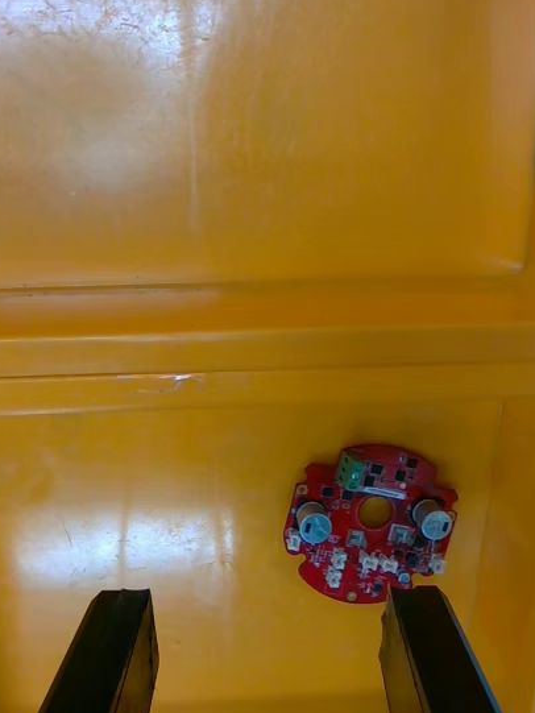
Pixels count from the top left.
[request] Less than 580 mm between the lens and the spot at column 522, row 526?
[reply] yes
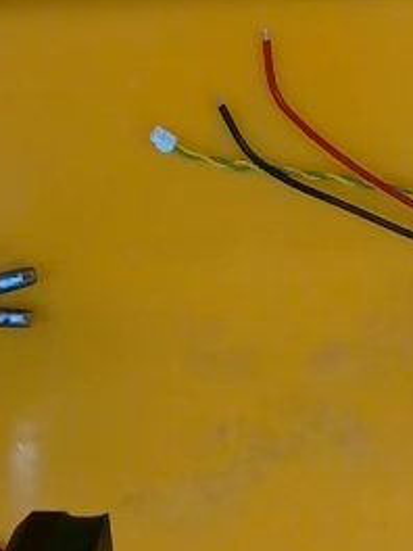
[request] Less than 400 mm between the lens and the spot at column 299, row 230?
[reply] yes
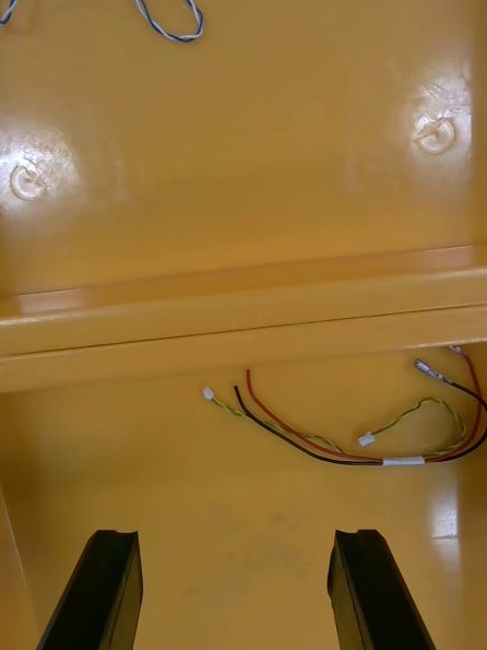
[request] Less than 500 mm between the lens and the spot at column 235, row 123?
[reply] yes
